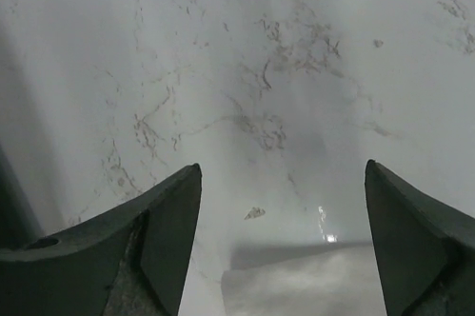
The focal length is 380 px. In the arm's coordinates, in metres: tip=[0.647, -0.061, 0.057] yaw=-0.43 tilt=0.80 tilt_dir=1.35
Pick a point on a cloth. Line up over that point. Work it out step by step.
Cloth: pixel (317, 303)
Where the gripper would land: (298, 155)
Error right in the picture ≈ 0.009 m
Error up in the picture ≈ -0.078 m
Picture right, in the arm's axes = (cos(yaw), sin(yaw)) = (cos(-0.43), sin(-0.43)) = (0.909, -0.417)
Picture up, in the arm's axes = (-sin(yaw), cos(yaw)) = (0.417, 0.909)
Move = error right * picture right + error up * picture up = 0.009 * (0.909, -0.417) + (-0.078) * (0.417, 0.909) = (-0.024, -0.075) m
New position = tip + move = (0.647, -0.061) + (-0.024, -0.075) = (0.623, -0.136) m
Length of the move = sqrt((-0.024)^2 + (-0.075)^2) = 0.079 m
Lined up before moving (within 0.02 m)? 0.079 >= 0.02, so no
